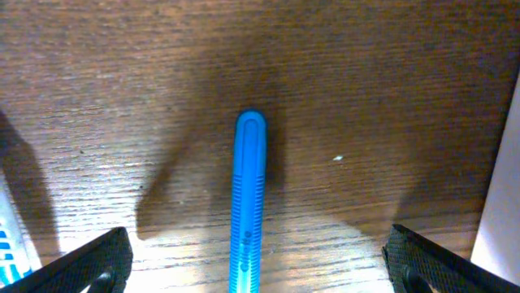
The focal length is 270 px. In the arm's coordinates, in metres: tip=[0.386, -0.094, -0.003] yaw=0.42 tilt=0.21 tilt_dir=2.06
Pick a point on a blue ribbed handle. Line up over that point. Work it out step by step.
Blue ribbed handle: pixel (249, 195)
Where the gripper would land: (258, 240)
Gap right in the image: about -0.003 m
Gap up in the image: about 0.021 m
Image right, in the arm's axes = (cos(yaw), sin(yaw)) = (cos(0.42), sin(0.42)) = (0.913, 0.408)
Image up, in the arm's axes = (-sin(yaw), cos(yaw)) = (-0.408, 0.913)
Move = gap right * image right + gap up * image up = -0.003 * (0.913, 0.408) + 0.021 * (-0.408, 0.913) = (-0.011, 0.018) m
New position = tip + move = (0.386, -0.094) + (-0.011, 0.018) = (0.375, -0.076) m
Length of the move = sqrt((-0.011)^2 + 0.018^2) = 0.021 m
Lined up before moving (within 0.02 m)? 0.021 >= 0.02, so no
